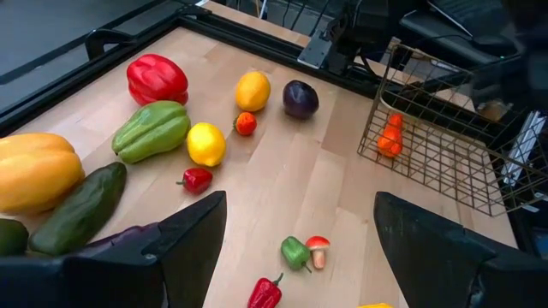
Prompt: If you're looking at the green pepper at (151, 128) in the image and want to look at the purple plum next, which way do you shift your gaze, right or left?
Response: right

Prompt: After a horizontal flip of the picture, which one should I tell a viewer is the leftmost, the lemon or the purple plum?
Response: the purple plum

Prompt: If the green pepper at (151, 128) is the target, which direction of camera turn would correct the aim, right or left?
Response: left

